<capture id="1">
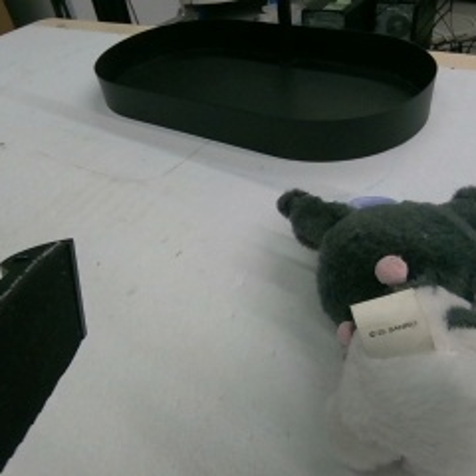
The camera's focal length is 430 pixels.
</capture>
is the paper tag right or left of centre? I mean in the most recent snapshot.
right
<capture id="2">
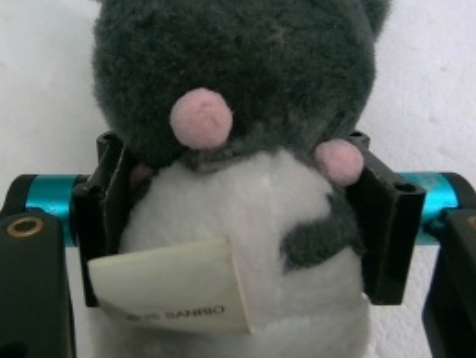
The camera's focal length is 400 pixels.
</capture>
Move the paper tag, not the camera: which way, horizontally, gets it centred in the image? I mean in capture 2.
right
